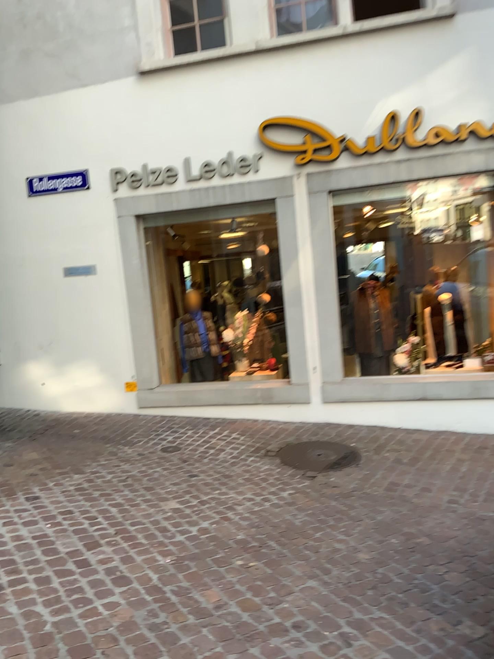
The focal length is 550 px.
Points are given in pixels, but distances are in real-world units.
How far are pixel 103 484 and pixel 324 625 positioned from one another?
83.5 inches

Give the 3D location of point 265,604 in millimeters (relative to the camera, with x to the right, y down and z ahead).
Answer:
(77, 1249, 2465)

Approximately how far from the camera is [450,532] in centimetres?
325

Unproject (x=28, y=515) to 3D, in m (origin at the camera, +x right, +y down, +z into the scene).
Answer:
(-1.35, 1.15, 3.35)

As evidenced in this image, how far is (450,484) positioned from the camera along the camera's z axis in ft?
13.2

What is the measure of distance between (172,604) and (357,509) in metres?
1.55

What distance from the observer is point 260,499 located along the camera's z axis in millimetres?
3738

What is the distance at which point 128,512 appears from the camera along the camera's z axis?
3447mm

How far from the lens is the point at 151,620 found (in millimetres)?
2328

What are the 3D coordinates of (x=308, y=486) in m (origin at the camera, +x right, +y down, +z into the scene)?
(0.44, 1.16, 4.01)

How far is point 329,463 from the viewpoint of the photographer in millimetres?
4527

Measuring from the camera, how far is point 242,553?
2939 mm

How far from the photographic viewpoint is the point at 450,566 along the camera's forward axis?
285 cm

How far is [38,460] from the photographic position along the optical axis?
443 centimetres
